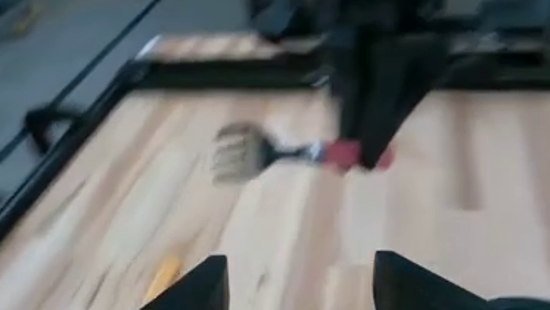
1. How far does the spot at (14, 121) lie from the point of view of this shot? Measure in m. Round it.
2.53m
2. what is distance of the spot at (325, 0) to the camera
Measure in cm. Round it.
30cm
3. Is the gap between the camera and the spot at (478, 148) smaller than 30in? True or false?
true
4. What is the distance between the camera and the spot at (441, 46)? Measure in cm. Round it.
28cm
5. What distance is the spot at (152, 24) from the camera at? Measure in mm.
3335mm
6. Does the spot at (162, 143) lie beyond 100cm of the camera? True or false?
false
